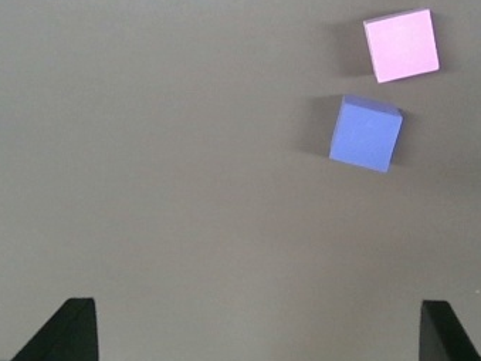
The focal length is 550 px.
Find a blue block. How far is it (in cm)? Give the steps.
Pixel: (368, 124)
Opposite edges: (358, 165), (374, 101)
Apparent size = sqrt((374 - 358)**2 + (165 - 101)**2) = 66 px
Actual size ~ 6.9 cm
Depth = focal length * actual size / apparent size = 550 * 6.9 / 66 = 57.5 cm
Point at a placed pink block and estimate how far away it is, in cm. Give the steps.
Pixel: (399, 39)
Opposite edges: (369, 52), (433, 38)
Apparent size = sqrt((433 - 369)**2 + (52 - 38)**2) = 66 px
Actual size ~ 6.3 cm
Depth = focal length * actual size / apparent size = 550 * 6.3 / 66 = 52.5 cm
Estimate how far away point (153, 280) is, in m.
0.683
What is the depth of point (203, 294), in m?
0.683
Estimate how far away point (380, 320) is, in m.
0.675
